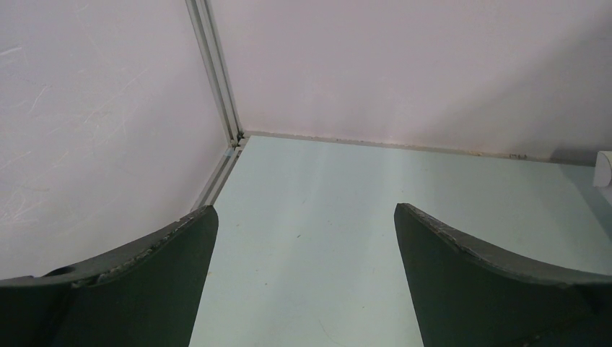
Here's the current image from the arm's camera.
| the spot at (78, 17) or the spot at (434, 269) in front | The spot at (434, 269) |
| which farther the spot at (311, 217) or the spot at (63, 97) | The spot at (311, 217) |
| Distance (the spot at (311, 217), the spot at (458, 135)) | 35.0 centimetres |
